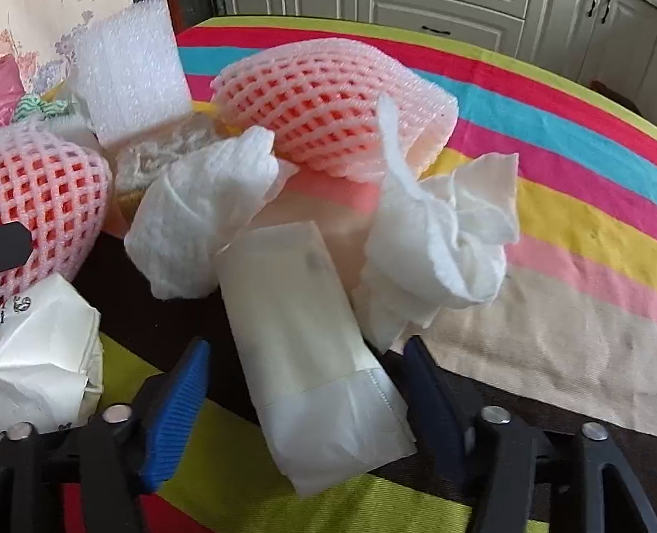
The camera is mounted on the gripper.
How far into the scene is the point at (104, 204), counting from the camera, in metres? 0.142
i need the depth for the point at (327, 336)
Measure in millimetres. 106
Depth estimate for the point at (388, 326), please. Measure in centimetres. 12.5
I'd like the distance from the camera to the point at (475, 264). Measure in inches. 4.3
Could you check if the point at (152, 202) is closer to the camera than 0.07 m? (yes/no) no
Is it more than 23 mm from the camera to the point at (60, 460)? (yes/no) yes
